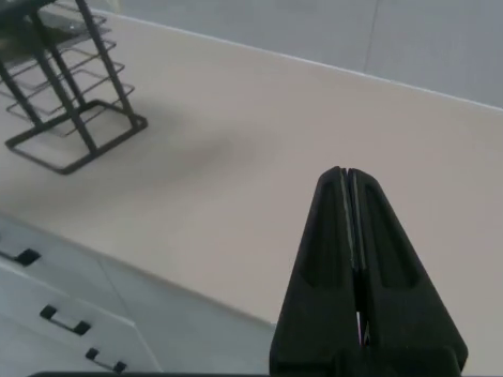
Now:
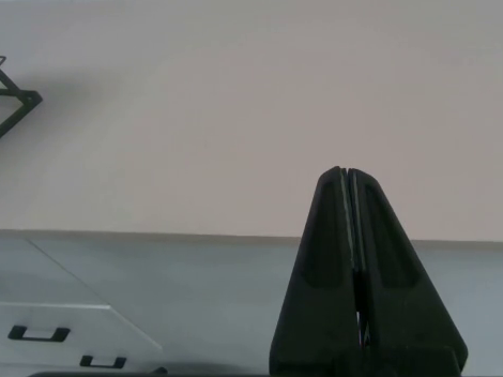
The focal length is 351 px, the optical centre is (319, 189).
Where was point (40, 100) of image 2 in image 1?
[146, 125]
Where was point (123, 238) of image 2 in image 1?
[175, 283]
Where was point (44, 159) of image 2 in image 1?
[133, 185]
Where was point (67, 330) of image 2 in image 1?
[89, 326]
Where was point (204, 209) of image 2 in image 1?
[256, 283]
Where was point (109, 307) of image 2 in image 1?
[133, 324]
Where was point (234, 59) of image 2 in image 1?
[322, 136]
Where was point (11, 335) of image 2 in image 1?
[42, 313]
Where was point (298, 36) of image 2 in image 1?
[385, 129]
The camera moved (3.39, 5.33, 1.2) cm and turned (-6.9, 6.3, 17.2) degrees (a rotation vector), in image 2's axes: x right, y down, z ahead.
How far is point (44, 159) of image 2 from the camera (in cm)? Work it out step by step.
Same point in image 1: (133, 185)
Lens distortion: small
Without the rotation = (133, 185) rotated by (6.9, -6.3, -17.2) degrees = (82, 207)
Disparity in y = 207 - 159 = 48 px
Pixels from centre = 207 - 189 = 18 px
Depth = (focal length · move down - pixels from centre · move ahead) / disparity = (351 · 5.33 - 18 · 1.2) / 48 = (1870.83 - 21.6) / 48 = 1849.23 / 48 = 38.5 cm
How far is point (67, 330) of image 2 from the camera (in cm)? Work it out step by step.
Same point in image 1: (89, 326)
Lens distortion: small
Without the rotation = (89, 326) rotated by (6.9, -6.3, -17.2) degrees = (91, 356)
Disparity in y = 356 - 330 = 26 px
Pixels from centre = 356 - 189 = 167 px
Depth = (focal length · move down - pixels from centre · move ahead) / disparity = (351 · 5.33 - 167 · 1.2) / 26 = (1870.83 - 200.4) / 26 = 1670.43 / 26 = 64.2 cm
